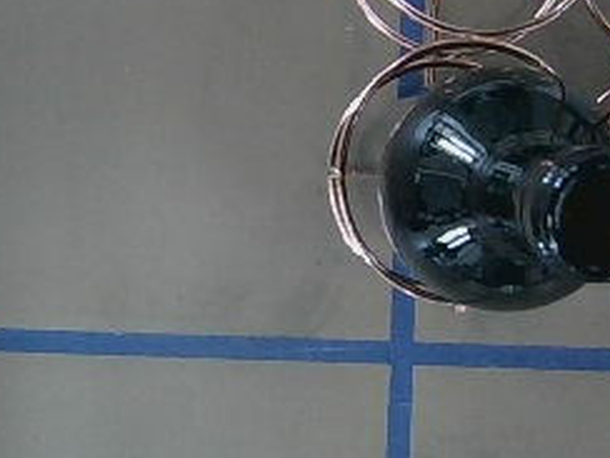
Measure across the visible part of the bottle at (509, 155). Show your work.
Physical size ≈ 6.9 cm
Edges: (480, 70), (557, 295)
Size in the image = √((557 − 480)² + (295 − 70)²) = 238 px
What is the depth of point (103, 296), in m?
0.492
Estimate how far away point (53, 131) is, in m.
0.490
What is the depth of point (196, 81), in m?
0.488
